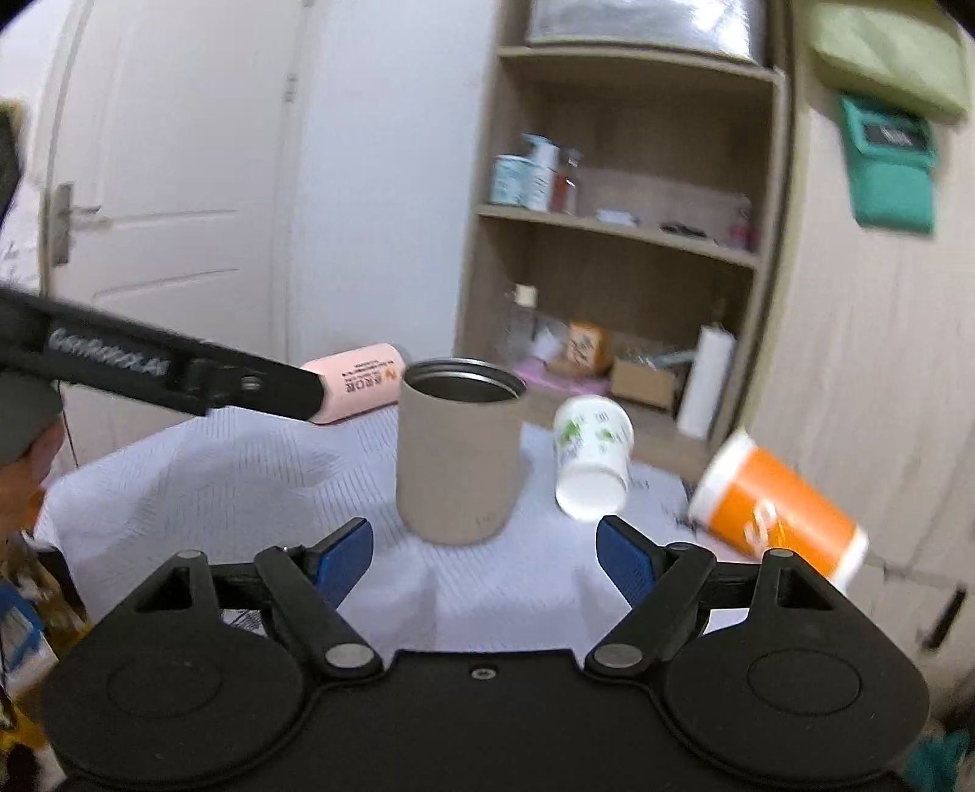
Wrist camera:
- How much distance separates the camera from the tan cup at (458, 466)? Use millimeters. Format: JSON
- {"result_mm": 250}
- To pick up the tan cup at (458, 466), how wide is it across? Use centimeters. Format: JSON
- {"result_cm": 7}
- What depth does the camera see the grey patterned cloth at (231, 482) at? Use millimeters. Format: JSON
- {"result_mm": 304}
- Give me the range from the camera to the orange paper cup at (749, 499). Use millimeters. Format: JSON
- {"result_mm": 276}
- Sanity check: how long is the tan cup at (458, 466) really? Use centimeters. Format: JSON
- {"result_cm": 12}
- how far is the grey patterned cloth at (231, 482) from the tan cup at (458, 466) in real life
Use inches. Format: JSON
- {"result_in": 7}
